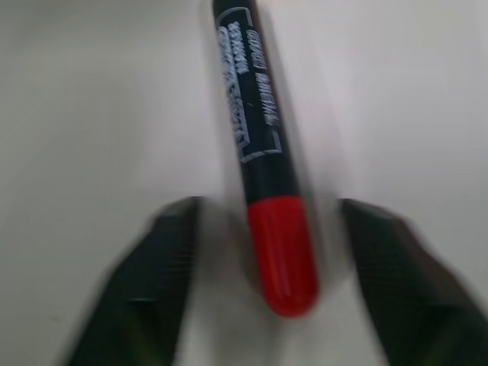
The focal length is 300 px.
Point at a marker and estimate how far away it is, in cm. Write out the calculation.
Pixel: (277, 220)
Endpoints: (240, 161), (289, 151)
Span in pixels = sqrt((289 - 240)^2 + (161 - 151)^2) = 50 px
True span: about 1.6 cm
Depth = focal length * true span / span in pixels = 300 * 1.6 / 50 = 9.6 cm
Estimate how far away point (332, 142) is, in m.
0.108
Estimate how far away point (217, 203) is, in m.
0.104
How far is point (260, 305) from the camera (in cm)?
9.4
